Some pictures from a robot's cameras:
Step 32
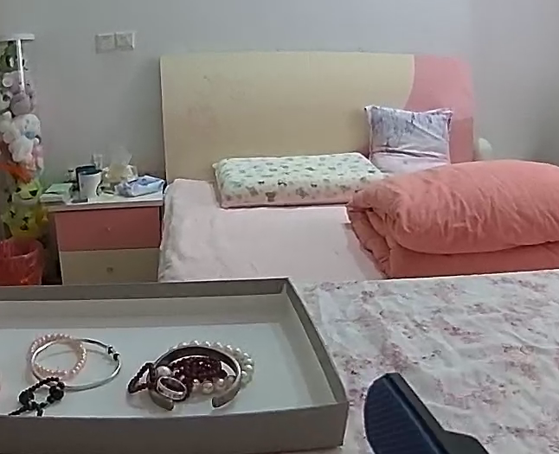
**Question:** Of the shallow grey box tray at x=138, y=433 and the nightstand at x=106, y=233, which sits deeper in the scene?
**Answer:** the nightstand

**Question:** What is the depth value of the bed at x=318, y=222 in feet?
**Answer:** approximately 5.9ft

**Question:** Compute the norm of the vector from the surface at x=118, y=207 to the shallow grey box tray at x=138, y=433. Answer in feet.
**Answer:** approximately 6.1ft

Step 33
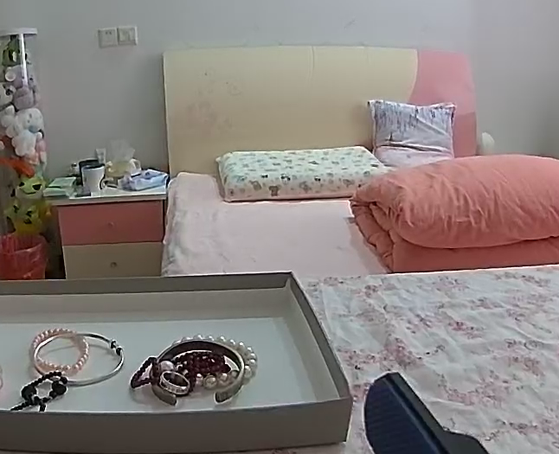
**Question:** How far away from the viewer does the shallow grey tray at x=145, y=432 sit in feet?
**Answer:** approximately 0.9ft

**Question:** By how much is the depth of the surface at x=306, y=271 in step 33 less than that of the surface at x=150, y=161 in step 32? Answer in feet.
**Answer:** 3.2ft

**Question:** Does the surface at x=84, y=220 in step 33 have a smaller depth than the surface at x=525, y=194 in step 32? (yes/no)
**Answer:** no

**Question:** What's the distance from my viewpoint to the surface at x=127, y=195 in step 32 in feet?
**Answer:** approximately 6.9ft

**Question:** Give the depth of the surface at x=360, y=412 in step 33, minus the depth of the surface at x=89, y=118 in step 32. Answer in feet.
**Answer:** -6.3ft

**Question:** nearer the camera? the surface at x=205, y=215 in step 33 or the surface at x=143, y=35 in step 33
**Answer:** the surface at x=205, y=215 in step 33

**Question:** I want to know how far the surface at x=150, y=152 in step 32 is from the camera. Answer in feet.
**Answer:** approximately 7.8ft

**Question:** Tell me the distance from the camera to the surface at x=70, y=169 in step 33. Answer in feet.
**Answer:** approximately 7.6ft

